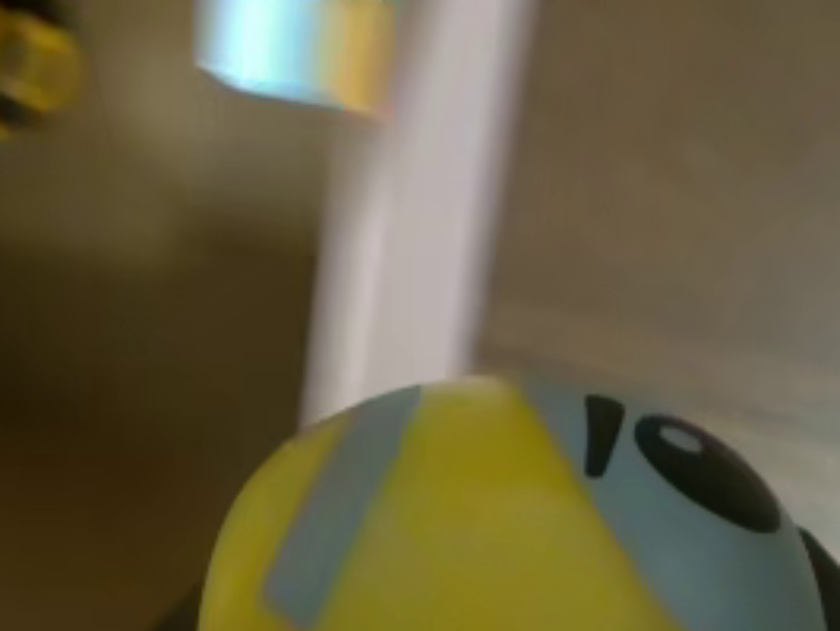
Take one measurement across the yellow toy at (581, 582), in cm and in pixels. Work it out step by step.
Physical size ≈ 4.4 cm
Endpoints: (206, 582), (813, 582)
Size in pixels = 813 - 206 = 607 px
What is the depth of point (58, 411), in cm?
30.5
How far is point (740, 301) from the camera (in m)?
0.25
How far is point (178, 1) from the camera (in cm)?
26.4
